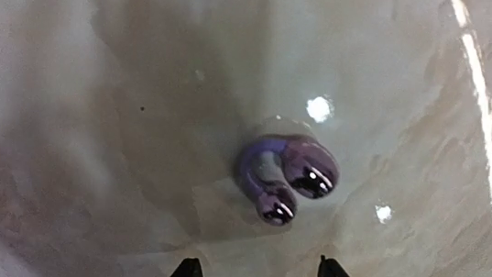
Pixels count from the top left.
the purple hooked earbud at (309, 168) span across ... 2.1 cm
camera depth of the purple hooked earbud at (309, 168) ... 8.3 cm
